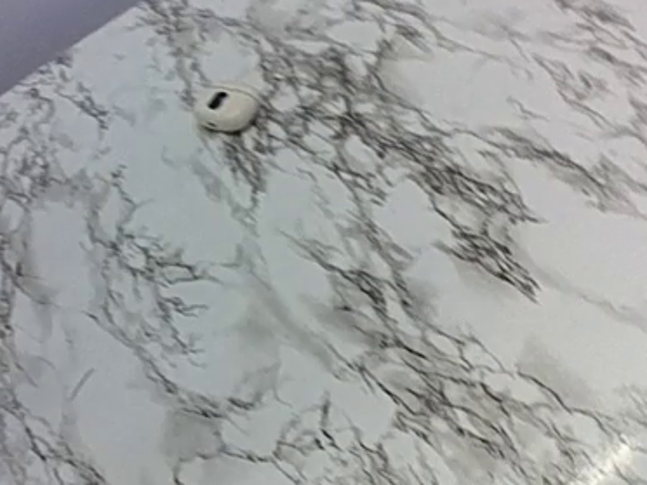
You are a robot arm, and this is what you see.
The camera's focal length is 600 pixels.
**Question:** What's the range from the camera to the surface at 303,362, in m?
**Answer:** 0.349 meters

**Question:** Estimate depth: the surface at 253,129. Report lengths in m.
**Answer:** 0.469 meters

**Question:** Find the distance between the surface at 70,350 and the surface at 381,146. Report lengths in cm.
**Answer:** 26.5 centimeters

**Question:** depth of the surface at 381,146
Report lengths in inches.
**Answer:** 16.9 inches

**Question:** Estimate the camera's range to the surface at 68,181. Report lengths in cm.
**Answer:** 48.7 centimeters

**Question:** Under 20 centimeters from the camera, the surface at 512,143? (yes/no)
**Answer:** no

